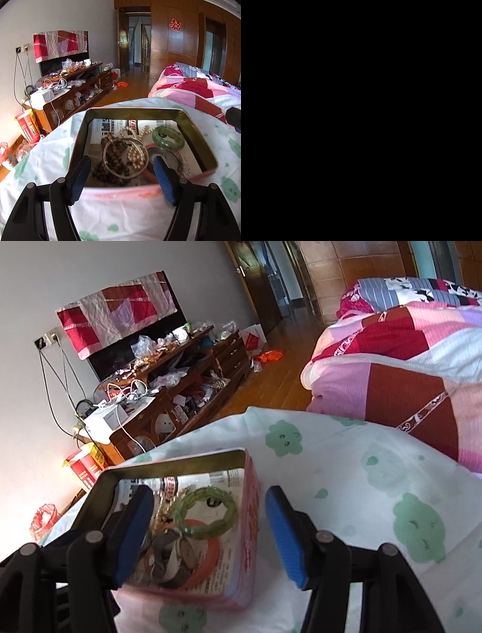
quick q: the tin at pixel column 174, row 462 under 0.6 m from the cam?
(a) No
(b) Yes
b
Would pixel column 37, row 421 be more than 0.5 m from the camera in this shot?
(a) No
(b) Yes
b
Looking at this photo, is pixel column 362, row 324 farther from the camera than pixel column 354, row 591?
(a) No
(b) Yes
b
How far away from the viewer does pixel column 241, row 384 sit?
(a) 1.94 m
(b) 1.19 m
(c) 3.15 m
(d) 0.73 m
a
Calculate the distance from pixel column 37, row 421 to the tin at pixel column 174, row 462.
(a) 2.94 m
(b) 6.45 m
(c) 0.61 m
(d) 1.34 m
d
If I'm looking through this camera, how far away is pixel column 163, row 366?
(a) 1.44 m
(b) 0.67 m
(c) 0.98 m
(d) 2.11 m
a
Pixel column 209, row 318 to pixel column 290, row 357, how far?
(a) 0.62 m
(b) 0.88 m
b
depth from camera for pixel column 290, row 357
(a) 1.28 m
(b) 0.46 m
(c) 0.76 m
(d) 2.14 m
d
